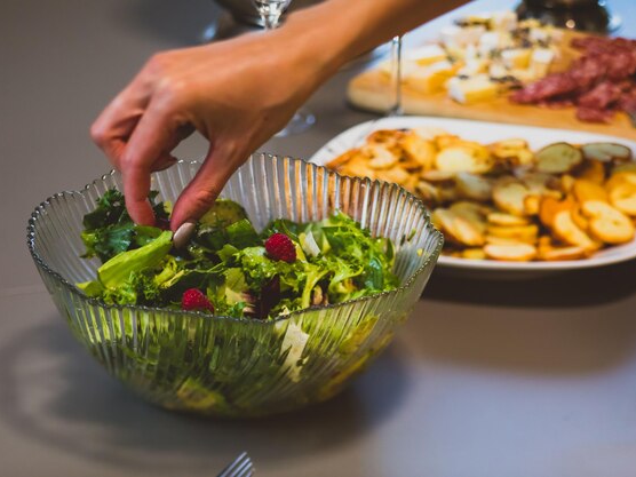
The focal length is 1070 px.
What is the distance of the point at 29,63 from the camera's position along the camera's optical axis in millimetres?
1570

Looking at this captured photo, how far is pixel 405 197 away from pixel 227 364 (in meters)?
0.25

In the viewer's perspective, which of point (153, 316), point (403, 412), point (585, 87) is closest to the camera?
point (153, 316)

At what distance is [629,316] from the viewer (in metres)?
1.03

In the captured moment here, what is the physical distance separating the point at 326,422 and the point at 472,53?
2.67 ft

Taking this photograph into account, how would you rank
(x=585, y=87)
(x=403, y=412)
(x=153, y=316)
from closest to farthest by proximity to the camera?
1. (x=153, y=316)
2. (x=403, y=412)
3. (x=585, y=87)

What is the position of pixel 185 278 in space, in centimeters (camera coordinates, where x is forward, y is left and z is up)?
(80, 10, -3)

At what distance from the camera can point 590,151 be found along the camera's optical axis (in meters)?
1.20

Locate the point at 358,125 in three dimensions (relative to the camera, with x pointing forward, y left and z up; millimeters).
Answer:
(1380, -53, 147)

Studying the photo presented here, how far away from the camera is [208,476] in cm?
82

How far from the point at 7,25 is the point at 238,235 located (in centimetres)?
99

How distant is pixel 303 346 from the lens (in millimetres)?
764

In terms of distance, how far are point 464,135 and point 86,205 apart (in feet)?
1.68

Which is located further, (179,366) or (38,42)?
(38,42)

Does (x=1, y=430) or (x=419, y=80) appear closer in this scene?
(x=1, y=430)

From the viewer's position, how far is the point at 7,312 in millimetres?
1017

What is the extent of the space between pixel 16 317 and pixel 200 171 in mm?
321

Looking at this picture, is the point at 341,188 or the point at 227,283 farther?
the point at 341,188

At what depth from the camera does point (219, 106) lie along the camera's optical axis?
75cm

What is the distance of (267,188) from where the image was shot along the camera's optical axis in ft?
3.31

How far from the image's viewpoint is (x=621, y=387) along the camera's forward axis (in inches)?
36.5

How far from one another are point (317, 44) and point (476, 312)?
0.35m

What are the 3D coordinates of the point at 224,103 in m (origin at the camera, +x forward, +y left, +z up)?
(0.75, 0.07, 0.10)
